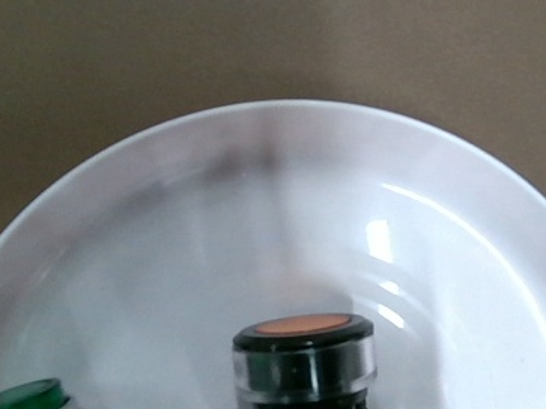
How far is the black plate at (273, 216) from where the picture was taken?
not in view
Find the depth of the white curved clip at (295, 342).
white curved clip not found
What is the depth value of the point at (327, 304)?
15.2 centimeters
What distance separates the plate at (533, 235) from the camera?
14.6 centimeters
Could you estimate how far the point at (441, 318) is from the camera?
15.1 centimeters
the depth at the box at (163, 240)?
not in view
